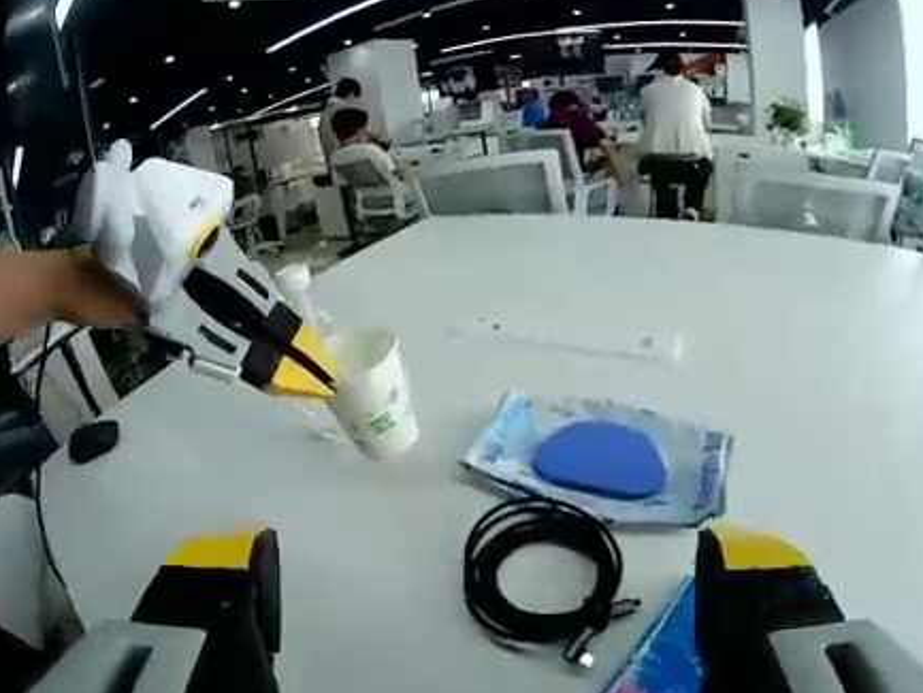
Question: If this photo were cropped to just its left half, would most of the black mouse survive the crop?
Answer: Yes.

Question: If a cursor moved straight across the picture from left to right, would it pass the black mouse before the paper cup?
Answer: Yes.

Question: If a point cloud filter discards everything nearer than a cutoff distance, which of the paper cup or the black mouse could survive while the other is cut?
Answer: The black mouse.

